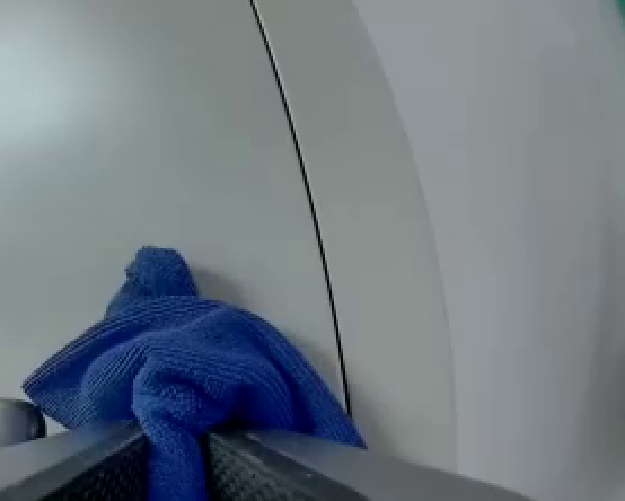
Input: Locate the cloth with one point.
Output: column 179, row 366
